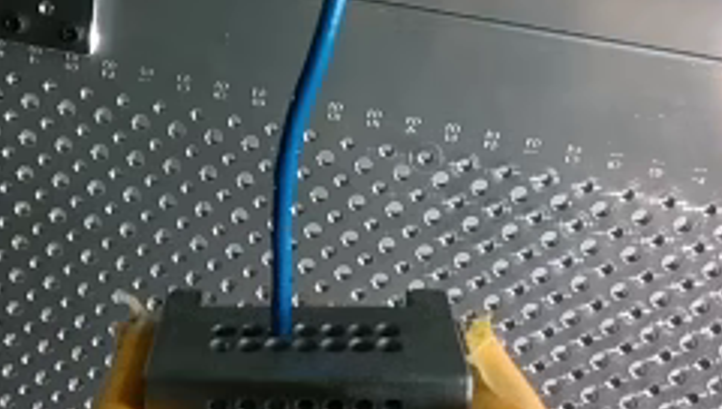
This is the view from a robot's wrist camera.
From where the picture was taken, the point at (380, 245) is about 47.9 cm away.
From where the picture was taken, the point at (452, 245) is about 47.6 cm away.
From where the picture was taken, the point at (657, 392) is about 49.1 cm away.
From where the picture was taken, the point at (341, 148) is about 46.6 cm away.
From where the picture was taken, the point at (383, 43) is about 45.1 cm away.
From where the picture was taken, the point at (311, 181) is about 47.1 cm away.
